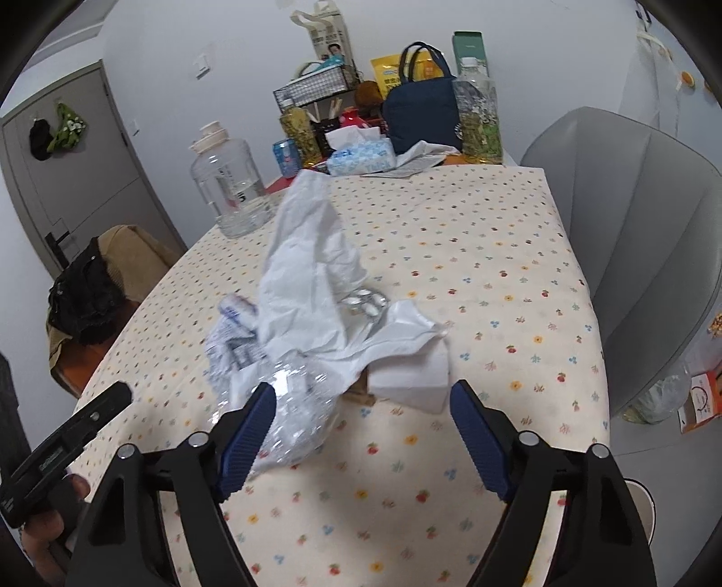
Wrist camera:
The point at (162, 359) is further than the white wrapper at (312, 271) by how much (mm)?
119 mm.
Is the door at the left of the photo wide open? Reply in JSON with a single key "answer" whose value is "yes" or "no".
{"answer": "no"}
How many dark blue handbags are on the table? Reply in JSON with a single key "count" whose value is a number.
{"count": 1}
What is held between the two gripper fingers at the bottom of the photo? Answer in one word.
Nothing
